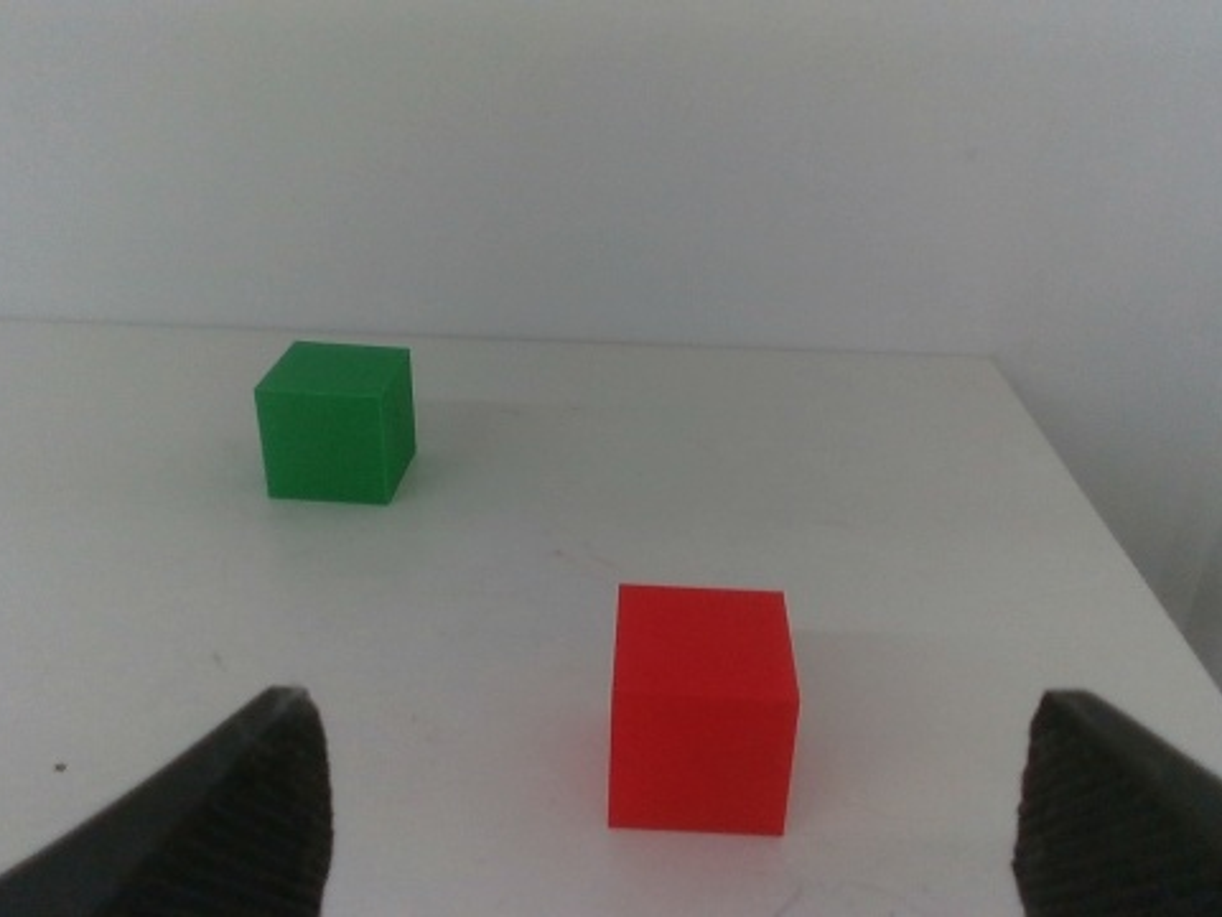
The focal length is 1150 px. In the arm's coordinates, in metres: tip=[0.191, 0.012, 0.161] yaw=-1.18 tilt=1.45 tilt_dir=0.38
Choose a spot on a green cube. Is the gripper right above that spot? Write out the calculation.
Green cube: at (337, 424)
Spot straight below the gripper: below the image
Offset right in the image ~ -0.115 m
Offset up in the image ~ 0.332 m
Image right, in the arm's axes = (cos(yaw), sin(yaw)) = (cos(-1.18), sin(-1.18)) = (0.381, -0.925)
Image up, in the arm's axes = (-sin(yaw), cos(yaw)) = (0.925, 0.381)
Move = offset right * image right + offset up * image up = -0.115 * (0.381, -0.925) + 0.332 * (0.925, 0.381) = (0.263, 0.233) m
Target = tip + move = (0.191, 0.012) + (0.263, 0.233) = (0.454, 0.245) m
Length of the move = sqrt(0.263**2 + 0.233**2) = 0.351 m
Lined up (within 0.02 m)? 0.351 >= 0.02, so no
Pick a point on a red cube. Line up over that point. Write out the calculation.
Red cube: at (701, 706)
Spot straight below the gripper: below the image
Offset right in the image ~ 0.022 m
Offset up in the image ~ 0.152 m
Image right, in the arm's axes = (cos(yaw), sin(yaw)) = (cos(-1.18), sin(-1.18)) = (0.381, -0.925)
Image up, in the arm's axes = (-sin(yaw), cos(yaw)) = (0.925, 0.381)
Move = offset right * image right + offset up * image up = 0.022 * (0.381, -0.925) + 0.152 * (0.925, 0.381) = (0.149, 0.038) m
Target = tip + move = (0.191, 0.012) + (0.149, 0.038) = (0.340, 0.050) m
Length of the move = sqrt(0.149**2 + 0.038**2) = 0.154 m
Lined up already (within 0.02 m)? 0.154 >= 0.02, so no
